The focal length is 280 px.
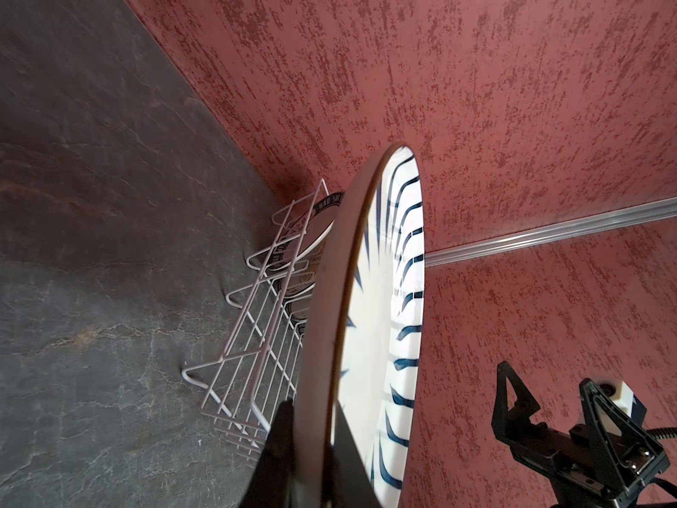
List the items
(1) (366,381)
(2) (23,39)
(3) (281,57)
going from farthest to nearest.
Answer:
(3) (281,57) > (2) (23,39) > (1) (366,381)

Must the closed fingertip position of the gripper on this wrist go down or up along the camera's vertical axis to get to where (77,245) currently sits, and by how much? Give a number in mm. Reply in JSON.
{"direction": "up", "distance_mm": 57}

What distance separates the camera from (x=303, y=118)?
1.614 feet

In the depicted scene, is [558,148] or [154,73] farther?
[558,148]

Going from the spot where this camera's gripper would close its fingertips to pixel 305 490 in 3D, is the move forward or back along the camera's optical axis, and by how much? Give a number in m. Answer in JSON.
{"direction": "back", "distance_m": 0.027}

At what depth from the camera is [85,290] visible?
0.692ft

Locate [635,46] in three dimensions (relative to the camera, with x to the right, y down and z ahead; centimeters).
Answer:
(41.6, -27.5, 45.0)

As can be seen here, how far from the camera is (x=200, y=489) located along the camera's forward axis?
0.930ft

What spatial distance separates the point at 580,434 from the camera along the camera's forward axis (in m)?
0.340

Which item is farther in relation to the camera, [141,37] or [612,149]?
[612,149]

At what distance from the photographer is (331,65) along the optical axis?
42.3cm

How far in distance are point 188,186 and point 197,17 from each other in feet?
0.676

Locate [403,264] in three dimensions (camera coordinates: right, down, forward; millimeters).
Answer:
(48, 7, 221)

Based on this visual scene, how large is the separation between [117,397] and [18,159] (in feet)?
0.611

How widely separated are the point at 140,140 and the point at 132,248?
119 mm

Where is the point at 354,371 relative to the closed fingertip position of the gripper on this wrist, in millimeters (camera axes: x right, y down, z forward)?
(18, 3, 49)

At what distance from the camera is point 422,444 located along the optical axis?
778 millimetres

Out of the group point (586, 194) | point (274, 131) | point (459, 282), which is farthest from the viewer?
point (459, 282)

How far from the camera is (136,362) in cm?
24.2

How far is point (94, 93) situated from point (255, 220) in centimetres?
28.2

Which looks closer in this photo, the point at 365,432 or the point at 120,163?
the point at 365,432

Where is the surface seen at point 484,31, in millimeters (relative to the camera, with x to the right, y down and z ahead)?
(195, -282, 409)

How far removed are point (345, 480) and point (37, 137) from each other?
11.80 inches

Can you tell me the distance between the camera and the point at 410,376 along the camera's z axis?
0.239 meters

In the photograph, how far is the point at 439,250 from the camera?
37.18 inches

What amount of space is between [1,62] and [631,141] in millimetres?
914

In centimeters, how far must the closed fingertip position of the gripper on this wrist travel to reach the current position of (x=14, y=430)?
20.8
